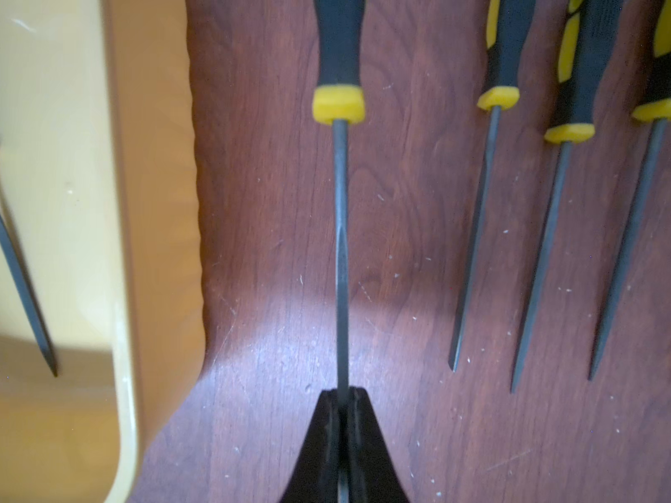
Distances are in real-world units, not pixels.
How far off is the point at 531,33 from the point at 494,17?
0.076ft

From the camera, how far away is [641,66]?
0.381 ft

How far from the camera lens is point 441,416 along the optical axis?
148mm

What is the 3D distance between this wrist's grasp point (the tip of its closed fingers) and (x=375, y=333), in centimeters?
5.3

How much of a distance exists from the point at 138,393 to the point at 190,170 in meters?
0.086

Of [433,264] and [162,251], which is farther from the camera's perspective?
[433,264]

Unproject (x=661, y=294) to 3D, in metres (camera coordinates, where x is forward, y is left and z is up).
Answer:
(0.129, -0.155, -0.019)

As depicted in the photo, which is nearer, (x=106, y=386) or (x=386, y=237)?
(x=386, y=237)

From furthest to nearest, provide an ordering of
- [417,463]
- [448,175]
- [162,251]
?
1. [417,463]
2. [448,175]
3. [162,251]

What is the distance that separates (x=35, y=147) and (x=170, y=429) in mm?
156

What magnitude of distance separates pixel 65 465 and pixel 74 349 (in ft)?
0.181

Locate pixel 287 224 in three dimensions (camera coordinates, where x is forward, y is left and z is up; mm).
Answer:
(142, 24, 13)

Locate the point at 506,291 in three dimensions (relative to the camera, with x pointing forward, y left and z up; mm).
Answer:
(136, -84, -18)

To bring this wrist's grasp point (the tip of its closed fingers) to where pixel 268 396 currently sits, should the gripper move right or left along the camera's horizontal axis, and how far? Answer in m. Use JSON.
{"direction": "left", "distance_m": 0.040}

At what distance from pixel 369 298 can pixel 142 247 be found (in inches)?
3.80

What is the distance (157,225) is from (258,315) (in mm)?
66

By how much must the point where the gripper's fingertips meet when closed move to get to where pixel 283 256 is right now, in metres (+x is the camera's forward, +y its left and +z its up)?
(0.049, 0.030, 0.047)

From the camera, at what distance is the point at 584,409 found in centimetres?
14.0

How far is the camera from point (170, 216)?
115 mm

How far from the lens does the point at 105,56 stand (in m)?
0.078

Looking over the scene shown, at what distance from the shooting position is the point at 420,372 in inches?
5.74

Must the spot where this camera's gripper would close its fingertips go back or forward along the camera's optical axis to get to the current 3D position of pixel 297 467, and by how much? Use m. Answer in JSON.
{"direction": "back", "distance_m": 0.034}

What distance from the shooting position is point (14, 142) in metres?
0.147

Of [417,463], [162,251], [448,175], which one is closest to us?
[162,251]

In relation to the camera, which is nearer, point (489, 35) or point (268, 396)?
point (489, 35)

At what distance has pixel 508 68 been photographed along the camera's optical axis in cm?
11.0

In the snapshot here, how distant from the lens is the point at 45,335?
16.1 centimetres
